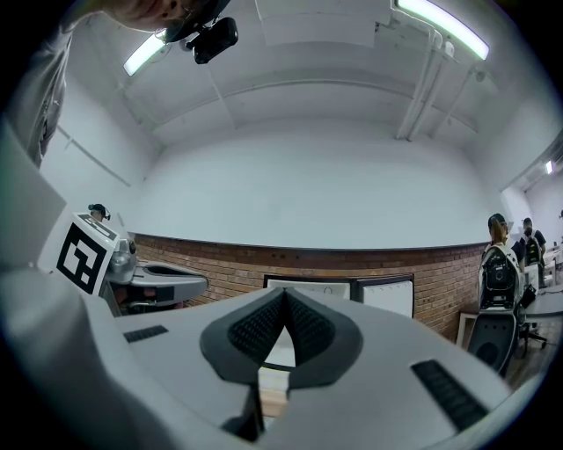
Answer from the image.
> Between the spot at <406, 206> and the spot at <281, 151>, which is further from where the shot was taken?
The spot at <281, 151>.
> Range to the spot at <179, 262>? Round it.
About 115 cm.
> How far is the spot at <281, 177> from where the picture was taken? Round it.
About 114 cm.
